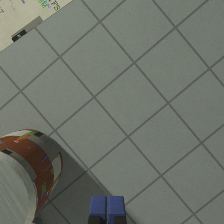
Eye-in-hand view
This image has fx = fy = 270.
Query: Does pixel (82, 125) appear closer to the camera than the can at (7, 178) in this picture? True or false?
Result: false
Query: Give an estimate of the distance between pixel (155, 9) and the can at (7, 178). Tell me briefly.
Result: Straight line: 21.5 centimetres.
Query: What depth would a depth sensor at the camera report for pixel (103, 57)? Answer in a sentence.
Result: It's about 28.8 centimetres away.
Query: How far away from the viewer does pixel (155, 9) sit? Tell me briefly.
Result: Looks like 28.5 centimetres.
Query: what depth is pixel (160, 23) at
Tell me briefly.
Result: Approximately 28.6 centimetres.
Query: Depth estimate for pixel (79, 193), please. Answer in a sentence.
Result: Pixel (79, 193) sits about 29.9 centimetres away.
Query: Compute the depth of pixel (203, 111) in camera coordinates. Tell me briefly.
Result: About 29.2 centimetres.
